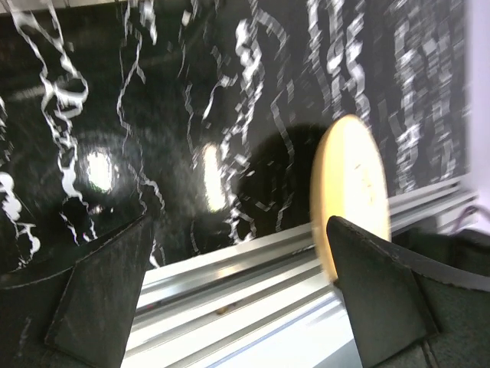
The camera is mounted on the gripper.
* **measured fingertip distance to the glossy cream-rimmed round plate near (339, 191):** 15.0cm
